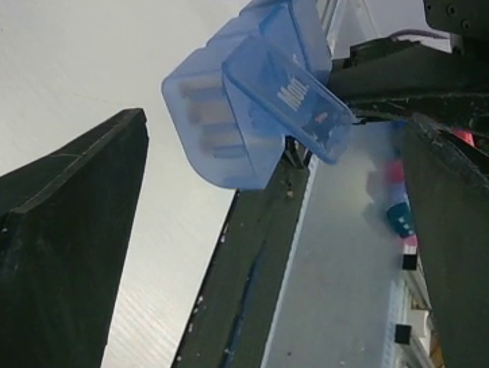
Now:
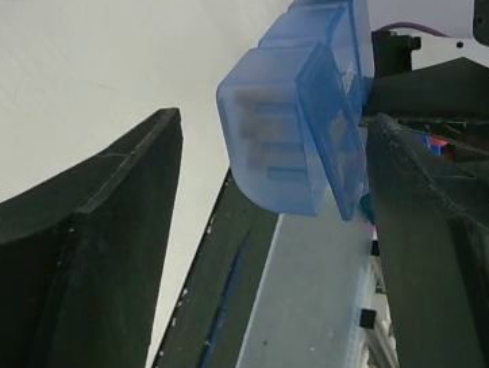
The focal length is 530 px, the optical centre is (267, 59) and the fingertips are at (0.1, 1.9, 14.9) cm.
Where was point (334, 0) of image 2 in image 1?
[276, 1]
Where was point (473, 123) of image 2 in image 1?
[414, 98]
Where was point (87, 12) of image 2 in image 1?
[87, 32]
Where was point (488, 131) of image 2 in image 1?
[429, 104]
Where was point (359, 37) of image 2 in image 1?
[305, 32]
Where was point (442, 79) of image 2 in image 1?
[395, 63]
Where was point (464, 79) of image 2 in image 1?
[414, 61]
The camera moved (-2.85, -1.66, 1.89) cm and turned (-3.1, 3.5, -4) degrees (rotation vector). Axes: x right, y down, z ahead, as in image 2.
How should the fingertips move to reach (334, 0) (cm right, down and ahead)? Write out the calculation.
Same point in image 1: (276, 1)
Lens distortion: small
Without the rotation = (276, 1) rotated by (3.1, -3.5, 4) degrees = (249, -29)
Shift in x = 249 - 334 = -85 px
Pixels from centre = 249 - 267 = -18 px
Depth = (focal length * move right - pixels from centre * move ahead) / shift = (530 * (-2.85) - (-18) * 1.89) / (-85) = (-1510.5 - (-34.02)) / (-85) = -1476.48 / (-85) = 17.4 cm
Right of the camera = (x - centre x) * depth / focal length = (334 - 267) * 17.4 / 530 = 2.2 cm
Down from the camera = (y - centre y) * depth / focal length = (0 - 59) * 17.4 / 530 = -1.9 cm
From the fingertips = (right, down, depth) - fingertips = (2.2, -1.9, 17.4) - (0.1, 1.9, 14.9) = (2.1, -3.8, 2.5) cm
Would the fingertips close on that exact spot? no
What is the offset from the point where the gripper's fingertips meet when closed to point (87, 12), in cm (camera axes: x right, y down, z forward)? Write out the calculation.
Same point in image 1: (87, 32)
Lens distortion: small
Without the rotation = (87, 32) rotated by (3.1, -3.5, 4) degrees = (53, -12)
Shift in x = 53 - 87 = -34 px
Pixels from centre = 53 - 267 = -214 px
Depth = (focal length * move right - pixels from centre * move ahead) / shift = (530 * (-2.85) - (-214) * 1.89) / (-34) = (-1510.5 - (-404.46)) / (-34) = -1106.04 / (-34) = 32.5 cm
Right of the camera = (x - centre x) * depth / focal length = (87 - 267) * 32.5 / 530 = -11.0 cm
Down from the camera = (y - centre y) * depth / focal length = (12 - 59) * 32.5 / 530 = -2.9 cm
From the fingertips = (right, down, depth) - fingertips = (-11.0, -2.9, 32.5) - (0.1, 1.9, 14.9) = (-11.1, -4.8, 17.6) cm
Would the fingertips close on that exact spot? no
